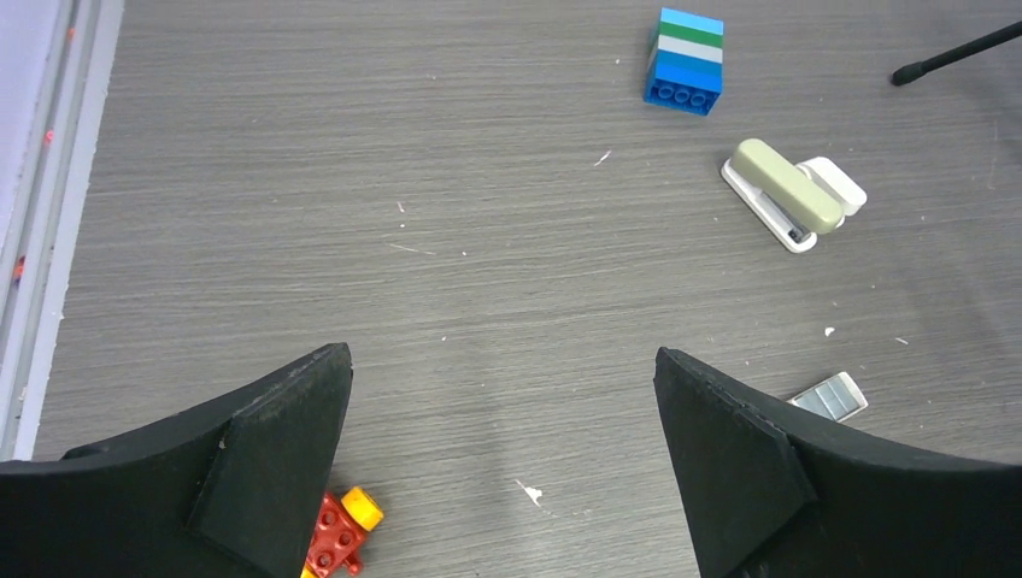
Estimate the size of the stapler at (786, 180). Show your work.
Actual span: about 10.3 cm
Opposite edges: (746, 141), (834, 228)
Span in the image = sqrt((834 - 746)^2 + (228 - 141)^2) = 124 px
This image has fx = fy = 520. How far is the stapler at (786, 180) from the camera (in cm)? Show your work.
Depth = focal length * actual span / span in the image = 520 * 10.3 / 124 = 43.2 cm
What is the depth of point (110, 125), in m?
0.430
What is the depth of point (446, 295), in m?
0.404
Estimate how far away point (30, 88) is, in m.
0.465
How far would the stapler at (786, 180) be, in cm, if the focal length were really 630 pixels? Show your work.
Depth = focal length * actual span / span in the image = 630 * 10.3 / 124 = 52.3 cm
